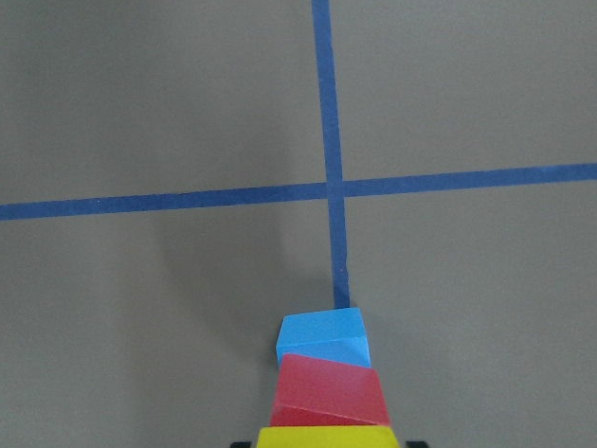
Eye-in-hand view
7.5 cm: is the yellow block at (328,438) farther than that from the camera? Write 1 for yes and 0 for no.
1
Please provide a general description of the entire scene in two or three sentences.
The camera looks down on a plain grey surface marked with two blue lines that cross each other. Near the bottom of the view, blue, red and yellow blocks overlap one another. Dark gripper tips are partly visible on either side of the yellow block.
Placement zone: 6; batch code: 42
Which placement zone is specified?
Zone 6
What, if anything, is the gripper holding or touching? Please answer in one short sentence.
The gripper appears to be holding a yellow block.
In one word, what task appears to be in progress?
Stacking
